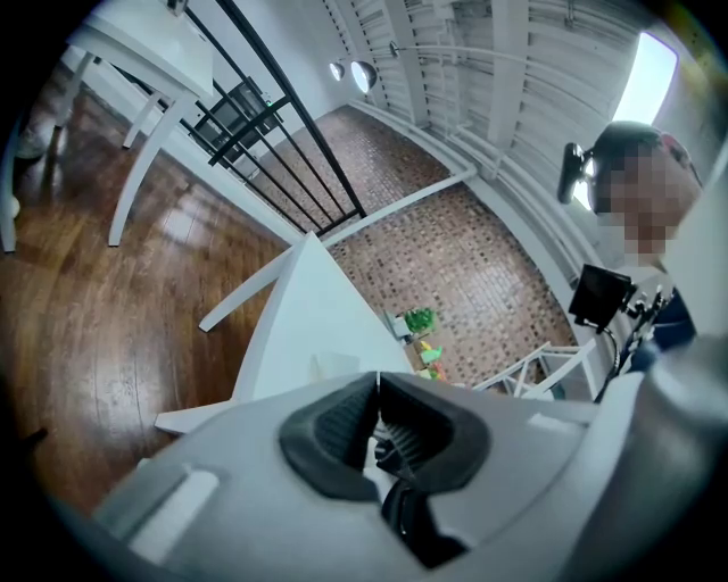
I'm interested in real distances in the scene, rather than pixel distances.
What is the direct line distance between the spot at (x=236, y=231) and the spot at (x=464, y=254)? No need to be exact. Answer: About 219 cm.
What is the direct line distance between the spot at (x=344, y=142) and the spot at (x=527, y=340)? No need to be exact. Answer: About 457 cm.
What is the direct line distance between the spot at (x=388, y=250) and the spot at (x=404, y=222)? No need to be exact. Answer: About 43 cm.
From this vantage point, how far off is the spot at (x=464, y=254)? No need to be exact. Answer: About 169 cm.
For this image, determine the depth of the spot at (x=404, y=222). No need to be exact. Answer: About 201 cm.
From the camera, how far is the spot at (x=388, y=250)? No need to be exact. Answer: About 196 cm.
